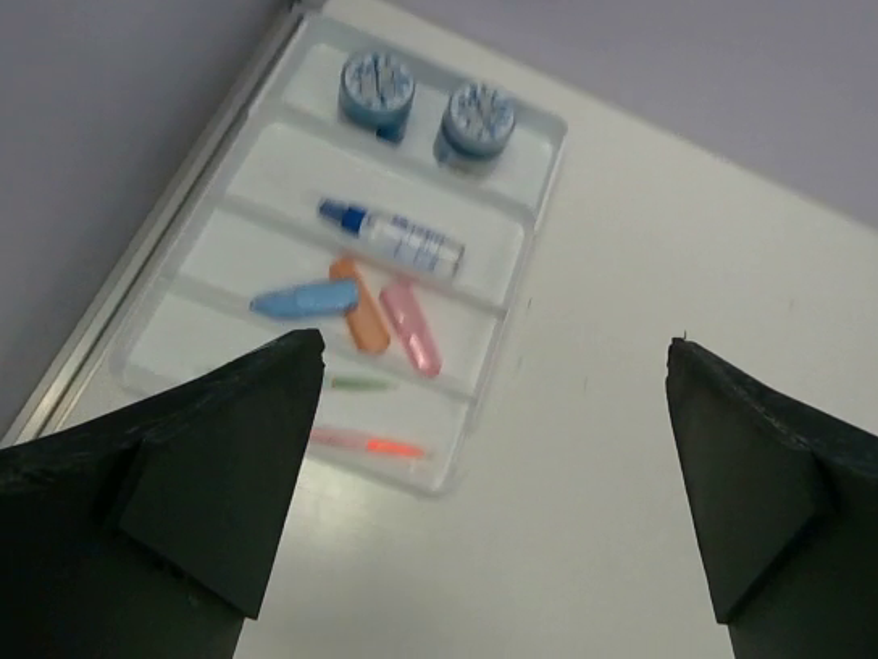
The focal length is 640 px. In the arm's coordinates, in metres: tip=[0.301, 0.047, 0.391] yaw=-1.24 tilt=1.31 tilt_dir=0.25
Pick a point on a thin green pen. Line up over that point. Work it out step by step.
Thin green pen: pixel (359, 381)
Where the gripper would land: (363, 489)
Error right in the image ≈ -0.012 m
Error up in the image ≈ 0.082 m
Image right, in the arm's axes = (cos(yaw), sin(yaw)) = (cos(-1.24), sin(-1.24)) = (0.325, -0.946)
Image up, in the arm's axes = (-sin(yaw), cos(yaw)) = (0.946, 0.325)
Move = error right × image right + error up × image up = -0.012 × (0.325, -0.946) + 0.082 × (0.946, 0.325) = (0.074, 0.038) m
New position = tip + move = (0.301, 0.047) + (0.074, 0.038) = (0.375, 0.085) m
Length of the move = √(0.074² + 0.038²) = 0.083 m
Lined up already (within 0.02 m)? 0.083 ≥ 0.02, so no
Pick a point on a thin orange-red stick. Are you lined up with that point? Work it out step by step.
Thin orange-red stick: pixel (372, 446)
Where the gripper would land: (363, 489)
Error right in the image ≈ 0.004 m
Error up in the image ≈ 0.033 m
Image right, in the arm's axes = (cos(yaw), sin(yaw)) = (cos(-1.24), sin(-1.24)) = (0.325, -0.946)
Image up, in the arm's axes = (-sin(yaw), cos(yaw)) = (0.946, 0.325)
Move = error right × image right + error up × image up = 0.004 × (0.325, -0.946) + 0.033 × (0.946, 0.325) = (0.033, 0.007) m
New position = tip + move = (0.301, 0.047) + (0.033, 0.007) = (0.334, 0.054) m
Length of the move = √(0.033² + 0.007²) = 0.034 m
Lined up (within 0.02 m)? 0.034 ≥ 0.02, so no
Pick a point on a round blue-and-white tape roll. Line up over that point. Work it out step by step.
Round blue-and-white tape roll: pixel (378, 83)
Where the gripper would land: (363, 489)
Error right in the image ≈ -0.028 m, ignoring height (the point only appears right of the landing spot because of the viewpoint)
Error up in the image ≈ 0.321 m
Image right, in the arm's axes = (cos(yaw), sin(yaw)) = (cos(-1.24), sin(-1.24)) = (0.325, -0.946)
Image up, in the arm's axes = (-sin(yaw), cos(yaw)) = (0.946, 0.325)
Move = error right × image right + error up × image up = -0.028 × (0.325, -0.946) + 0.321 × (0.946, 0.325) = (0.295, 0.131) m
New position = tip + move = (0.301, 0.047) + (0.295, 0.131) = (0.596, 0.178) m
Length of the move = √(0.295² + 0.131²) = 0.323 m
Lined up already (within 0.02 m)? 0.323 ≥ 0.02, so no
